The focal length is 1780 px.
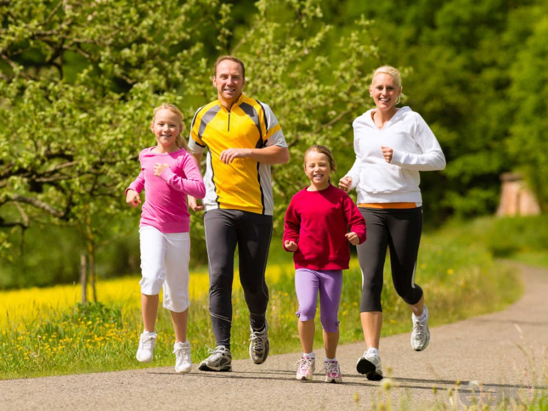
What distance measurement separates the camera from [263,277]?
508 inches

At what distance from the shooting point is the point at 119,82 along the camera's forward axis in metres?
46.5

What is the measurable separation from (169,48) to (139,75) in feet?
5.09

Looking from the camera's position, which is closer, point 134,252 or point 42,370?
point 42,370

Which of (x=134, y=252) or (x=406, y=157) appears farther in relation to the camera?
(x=134, y=252)

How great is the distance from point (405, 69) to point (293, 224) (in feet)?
39.1

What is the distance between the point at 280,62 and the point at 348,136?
3.31m

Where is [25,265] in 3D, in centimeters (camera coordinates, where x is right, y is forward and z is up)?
(-746, 5363, -180)

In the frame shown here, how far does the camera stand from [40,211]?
2803 cm

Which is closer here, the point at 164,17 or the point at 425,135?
the point at 425,135

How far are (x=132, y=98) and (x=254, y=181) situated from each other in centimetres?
1108

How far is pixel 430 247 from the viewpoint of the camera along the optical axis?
141ft

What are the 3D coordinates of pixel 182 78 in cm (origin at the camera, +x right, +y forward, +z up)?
(-114, 2234, 159)

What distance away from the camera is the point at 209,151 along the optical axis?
41.3ft

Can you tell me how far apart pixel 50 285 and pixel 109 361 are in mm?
40967

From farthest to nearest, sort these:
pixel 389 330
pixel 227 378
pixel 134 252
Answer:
pixel 134 252
pixel 389 330
pixel 227 378

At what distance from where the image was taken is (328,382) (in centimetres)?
1174

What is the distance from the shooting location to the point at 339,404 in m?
10.1

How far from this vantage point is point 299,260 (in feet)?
39.0

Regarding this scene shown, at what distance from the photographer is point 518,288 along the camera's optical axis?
116 ft

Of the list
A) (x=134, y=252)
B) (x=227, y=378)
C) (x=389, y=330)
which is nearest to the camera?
(x=227, y=378)

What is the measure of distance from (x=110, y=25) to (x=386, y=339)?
598 centimetres

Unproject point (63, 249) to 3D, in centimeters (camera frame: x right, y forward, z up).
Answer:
(-626, 5303, -131)
